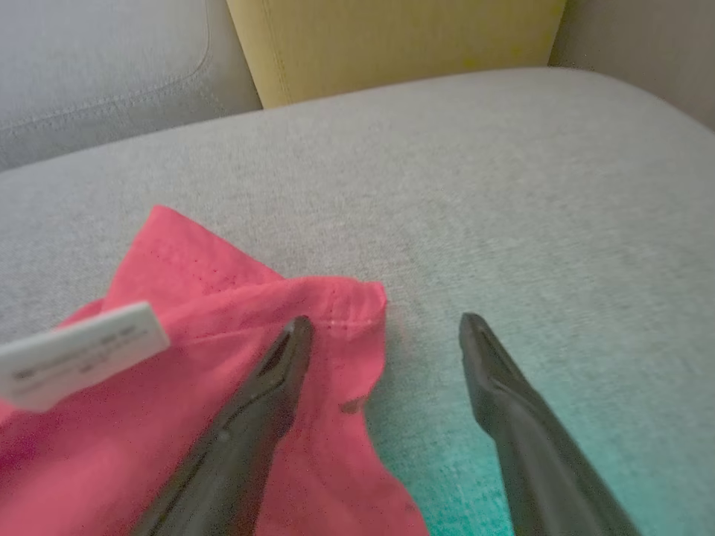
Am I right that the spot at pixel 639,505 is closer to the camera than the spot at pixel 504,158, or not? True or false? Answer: true
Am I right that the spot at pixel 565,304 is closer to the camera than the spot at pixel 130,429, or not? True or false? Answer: false
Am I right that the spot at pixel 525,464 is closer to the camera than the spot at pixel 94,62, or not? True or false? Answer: true
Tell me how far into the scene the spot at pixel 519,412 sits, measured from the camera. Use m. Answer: ~0.072 m
